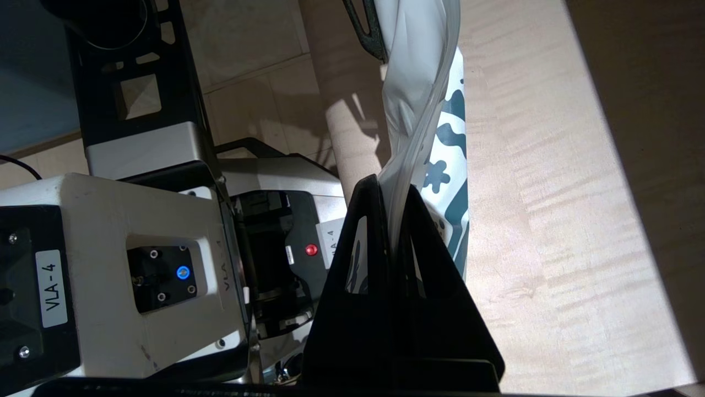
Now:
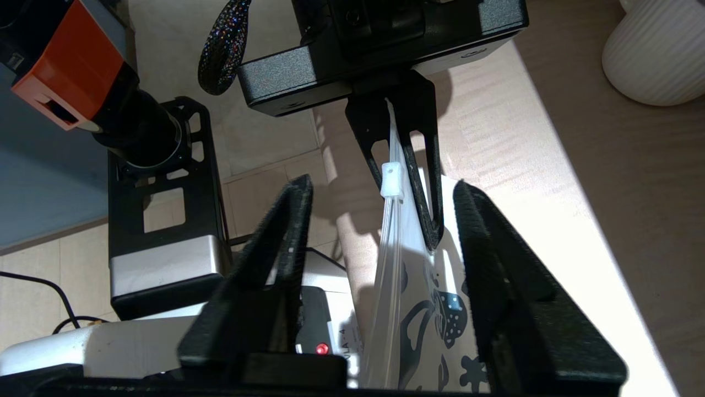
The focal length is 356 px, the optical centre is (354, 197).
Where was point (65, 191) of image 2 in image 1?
[30, 99]
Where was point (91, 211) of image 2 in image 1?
[63, 123]
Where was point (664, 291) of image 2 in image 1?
[649, 147]
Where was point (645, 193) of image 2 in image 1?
[645, 48]
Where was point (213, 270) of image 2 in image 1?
[196, 157]
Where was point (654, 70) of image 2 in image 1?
out of view
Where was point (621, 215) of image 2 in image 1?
[617, 71]
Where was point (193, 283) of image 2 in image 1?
[176, 171]
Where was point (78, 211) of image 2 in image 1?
[50, 123]
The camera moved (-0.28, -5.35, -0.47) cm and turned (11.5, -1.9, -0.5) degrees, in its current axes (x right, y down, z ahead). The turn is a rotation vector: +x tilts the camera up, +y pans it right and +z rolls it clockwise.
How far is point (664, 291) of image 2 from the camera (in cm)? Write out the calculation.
In image 1: (649, 147)
Lens distortion: small
Without the rotation = (649, 147) rotated by (-11.5, 1.9, 0.5) degrees = (667, 221)
Parallax in y = 221 - 291 = -70 px
Pixels from centre = 221 - 197 = 24 px
Depth = (focal length * move down - pixels from centre * move ahead) / parallax = (356 * (-5.35) - 24 * (-0.47)) / (-70) = (-1904.6 - (-11.28)) / (-70) = -1893.32 / (-70) = 27.0 cm
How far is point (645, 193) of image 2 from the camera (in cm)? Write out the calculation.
In image 1: (645, 48)
Lens distortion: small
Without the rotation = (645, 48) rotated by (-11.5, 1.9, 0.5) degrees = (648, 126)
Parallax in y = 126 - 193 = -67 px
Pixels from centre = 126 - 197 = -71 px
Depth = (focal length * move down - pixels from centre * move ahead) / parallax = (356 * (-5.35) - (-71) * (-0.47)) / (-67) = (-1904.6 - 33.37) / (-67) = -1937.97 / (-67) = 28.9 cm
